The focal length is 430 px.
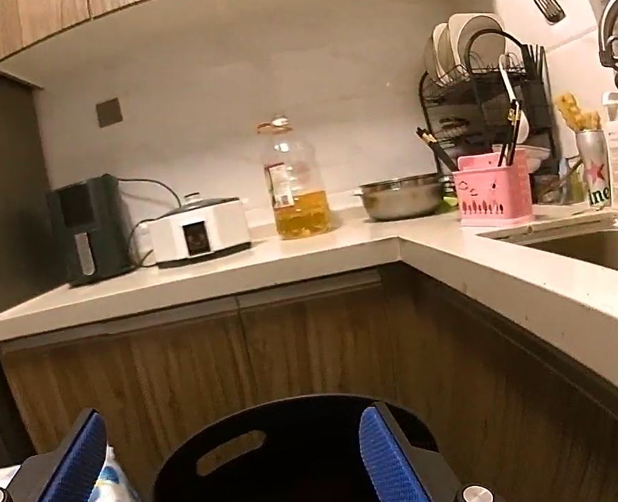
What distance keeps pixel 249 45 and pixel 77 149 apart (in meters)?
0.683

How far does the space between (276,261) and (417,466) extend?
0.732m

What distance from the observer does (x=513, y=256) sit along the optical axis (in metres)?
0.468

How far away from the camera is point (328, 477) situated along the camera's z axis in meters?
0.393

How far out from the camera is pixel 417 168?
1.387 meters

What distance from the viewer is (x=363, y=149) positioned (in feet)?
4.482

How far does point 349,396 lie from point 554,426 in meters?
0.224

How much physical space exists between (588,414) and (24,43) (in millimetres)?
1406

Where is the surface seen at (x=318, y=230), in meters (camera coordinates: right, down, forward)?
(0.026, -0.056, 1.158)

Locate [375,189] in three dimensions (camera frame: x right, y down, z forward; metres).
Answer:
(0.187, -0.175, 1.183)

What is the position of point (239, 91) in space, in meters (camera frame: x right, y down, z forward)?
(-0.209, -0.527, 1.316)

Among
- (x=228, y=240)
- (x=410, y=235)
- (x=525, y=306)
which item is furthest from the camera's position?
(x=228, y=240)

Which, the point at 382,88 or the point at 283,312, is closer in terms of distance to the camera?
the point at 283,312

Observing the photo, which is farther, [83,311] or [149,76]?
[149,76]

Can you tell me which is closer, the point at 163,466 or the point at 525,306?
the point at 163,466

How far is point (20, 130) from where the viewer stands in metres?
1.122

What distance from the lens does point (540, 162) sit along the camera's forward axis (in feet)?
3.151

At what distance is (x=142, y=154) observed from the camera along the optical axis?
1.306 m

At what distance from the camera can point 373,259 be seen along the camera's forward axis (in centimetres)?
82.3

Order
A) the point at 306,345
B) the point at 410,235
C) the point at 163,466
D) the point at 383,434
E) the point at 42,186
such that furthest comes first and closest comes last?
the point at 42,186, the point at 306,345, the point at 410,235, the point at 163,466, the point at 383,434

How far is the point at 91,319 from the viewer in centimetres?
79.8

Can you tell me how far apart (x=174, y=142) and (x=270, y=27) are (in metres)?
0.514

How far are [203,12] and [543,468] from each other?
4.358ft
